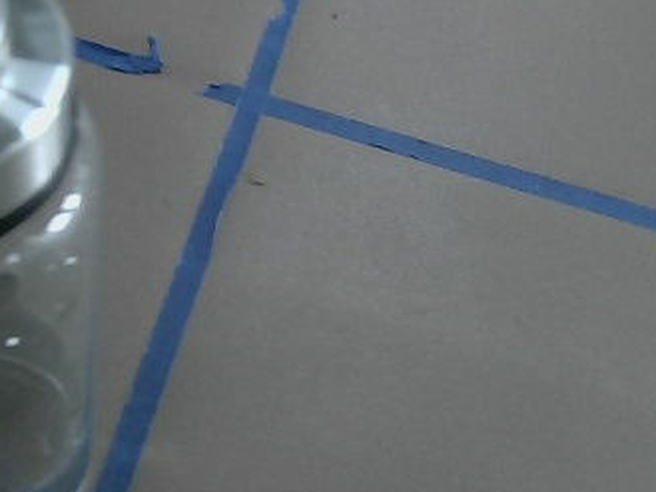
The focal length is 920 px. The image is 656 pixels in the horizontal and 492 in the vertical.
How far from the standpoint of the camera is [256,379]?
0.966ft

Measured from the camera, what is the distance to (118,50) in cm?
35.4

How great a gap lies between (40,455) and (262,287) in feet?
0.400

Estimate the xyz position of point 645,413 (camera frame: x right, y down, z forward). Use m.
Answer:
(0.106, 0.056, 0.321)

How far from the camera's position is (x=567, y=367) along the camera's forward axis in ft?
1.061

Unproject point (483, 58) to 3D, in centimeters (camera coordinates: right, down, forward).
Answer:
(6.5, -7.9, 39.5)

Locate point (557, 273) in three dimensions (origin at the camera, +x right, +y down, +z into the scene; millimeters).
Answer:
(82, 10, 344)

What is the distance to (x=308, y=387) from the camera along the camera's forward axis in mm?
297

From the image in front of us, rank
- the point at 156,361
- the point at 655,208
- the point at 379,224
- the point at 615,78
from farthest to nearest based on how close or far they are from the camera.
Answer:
the point at 615,78, the point at 655,208, the point at 379,224, the point at 156,361

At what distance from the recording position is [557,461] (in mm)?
304

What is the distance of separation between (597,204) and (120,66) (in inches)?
7.51

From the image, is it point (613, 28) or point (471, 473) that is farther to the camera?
point (613, 28)

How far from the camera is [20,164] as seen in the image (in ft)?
0.441

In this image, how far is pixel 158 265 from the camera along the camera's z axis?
0.308m

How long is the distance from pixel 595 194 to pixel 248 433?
17.2 centimetres

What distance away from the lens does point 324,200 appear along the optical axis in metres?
0.338

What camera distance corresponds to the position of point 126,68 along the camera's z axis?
1.146 feet

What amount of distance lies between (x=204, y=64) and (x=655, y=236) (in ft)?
0.606

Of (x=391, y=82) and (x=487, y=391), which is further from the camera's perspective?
(x=391, y=82)

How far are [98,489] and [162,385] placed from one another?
0.124 feet

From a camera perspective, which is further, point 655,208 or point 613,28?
point 613,28

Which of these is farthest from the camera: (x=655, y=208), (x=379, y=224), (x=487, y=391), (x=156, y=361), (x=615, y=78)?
(x=615, y=78)

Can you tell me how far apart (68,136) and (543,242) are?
23.9cm
